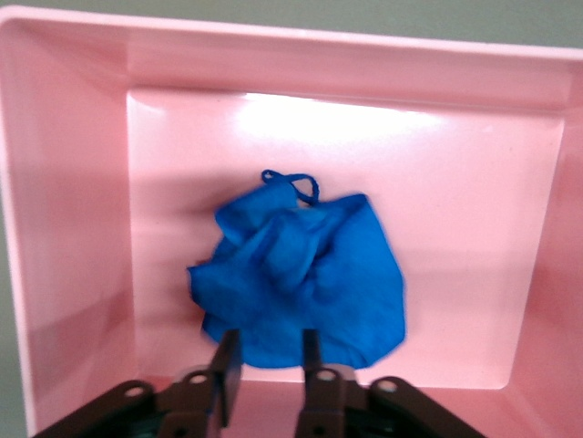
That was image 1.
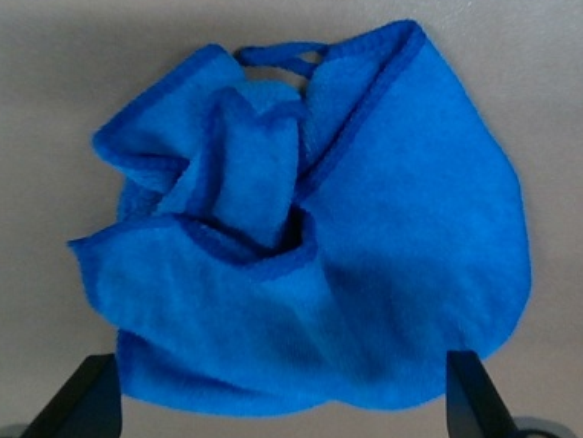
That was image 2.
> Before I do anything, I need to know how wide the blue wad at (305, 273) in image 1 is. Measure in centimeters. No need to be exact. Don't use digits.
fifteen centimetres
